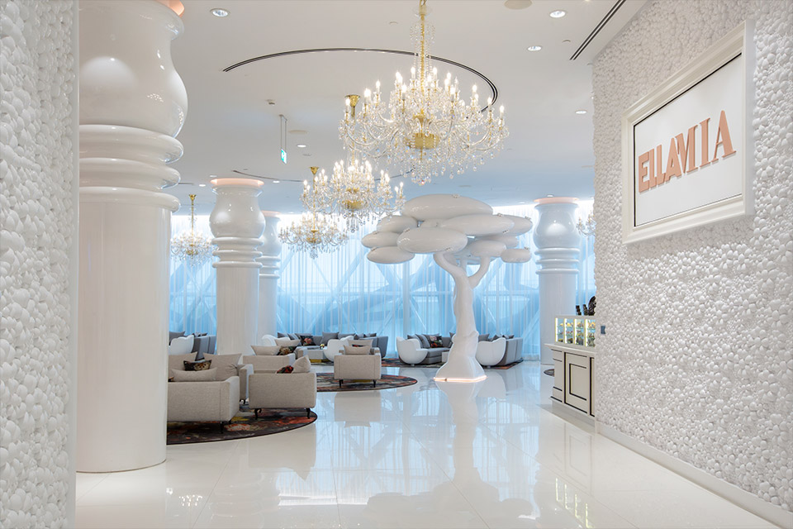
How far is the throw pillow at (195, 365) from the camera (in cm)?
845.3
